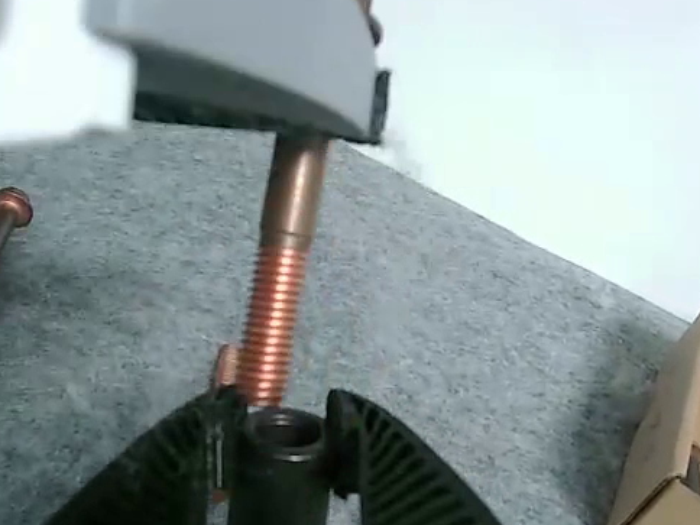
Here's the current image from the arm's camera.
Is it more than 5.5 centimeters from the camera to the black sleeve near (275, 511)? Yes
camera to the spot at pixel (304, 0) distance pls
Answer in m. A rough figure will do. 0.07 meters
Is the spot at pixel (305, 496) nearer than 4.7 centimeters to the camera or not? No
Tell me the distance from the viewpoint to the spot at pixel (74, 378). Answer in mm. 242 millimeters
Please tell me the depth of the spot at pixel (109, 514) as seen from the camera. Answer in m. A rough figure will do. 0.08 meters
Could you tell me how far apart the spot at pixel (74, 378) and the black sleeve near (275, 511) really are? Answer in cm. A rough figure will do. 17 centimeters
